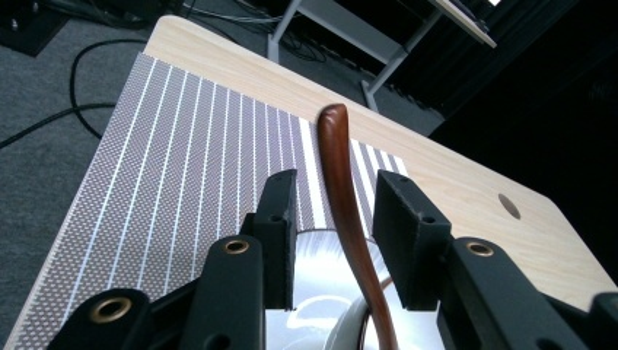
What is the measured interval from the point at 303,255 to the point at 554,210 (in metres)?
0.663

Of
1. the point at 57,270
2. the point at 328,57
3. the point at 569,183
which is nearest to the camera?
the point at 57,270

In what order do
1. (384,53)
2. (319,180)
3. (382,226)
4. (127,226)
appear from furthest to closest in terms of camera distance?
(384,53) → (319,180) → (127,226) → (382,226)

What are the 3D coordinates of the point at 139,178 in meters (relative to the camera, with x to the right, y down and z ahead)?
(-0.105, 0.002, 0.195)

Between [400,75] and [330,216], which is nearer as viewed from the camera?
[330,216]

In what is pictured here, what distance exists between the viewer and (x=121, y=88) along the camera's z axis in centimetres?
111.1

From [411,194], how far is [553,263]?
0.524 m

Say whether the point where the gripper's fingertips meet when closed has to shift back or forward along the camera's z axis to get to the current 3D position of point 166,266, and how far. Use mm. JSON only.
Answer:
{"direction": "forward", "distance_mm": 59}

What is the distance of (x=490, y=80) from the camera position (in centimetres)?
147.6

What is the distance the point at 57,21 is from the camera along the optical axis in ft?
3.671

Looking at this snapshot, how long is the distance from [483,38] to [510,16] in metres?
0.923

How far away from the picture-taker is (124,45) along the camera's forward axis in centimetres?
124.5

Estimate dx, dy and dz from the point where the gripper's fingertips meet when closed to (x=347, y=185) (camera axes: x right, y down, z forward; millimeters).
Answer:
(1, -5, -27)

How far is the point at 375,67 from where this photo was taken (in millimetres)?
2470

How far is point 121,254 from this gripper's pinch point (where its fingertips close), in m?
0.123

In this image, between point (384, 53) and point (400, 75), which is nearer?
point (384, 53)

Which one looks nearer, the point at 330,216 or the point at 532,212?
the point at 330,216

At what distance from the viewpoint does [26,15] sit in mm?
1054

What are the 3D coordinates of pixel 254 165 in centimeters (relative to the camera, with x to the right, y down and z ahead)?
(-4.4, -0.8, 25.4)

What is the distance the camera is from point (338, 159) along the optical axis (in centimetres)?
8.4

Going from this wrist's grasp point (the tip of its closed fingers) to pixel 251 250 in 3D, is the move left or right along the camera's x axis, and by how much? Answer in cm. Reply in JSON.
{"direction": "left", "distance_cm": 2.2}

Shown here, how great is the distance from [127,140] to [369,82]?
2383 millimetres

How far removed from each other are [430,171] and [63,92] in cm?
111.0

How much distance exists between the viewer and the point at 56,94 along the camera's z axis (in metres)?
0.959

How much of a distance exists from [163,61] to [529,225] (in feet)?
1.864

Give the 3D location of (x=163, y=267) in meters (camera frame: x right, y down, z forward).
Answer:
(-0.079, 0.050, 0.171)

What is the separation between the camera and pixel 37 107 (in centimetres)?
90.3
